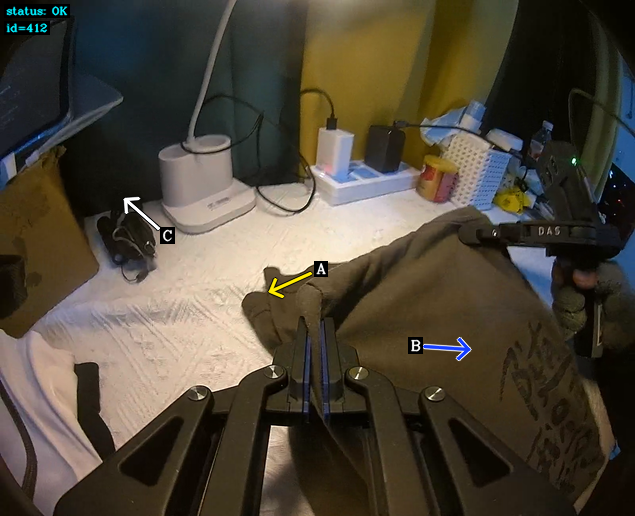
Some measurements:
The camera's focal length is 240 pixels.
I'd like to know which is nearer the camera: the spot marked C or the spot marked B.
The spot marked B is in front.
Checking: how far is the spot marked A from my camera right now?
I'd say 17.1 cm.
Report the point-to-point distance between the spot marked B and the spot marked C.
I'd say 39.5 cm.
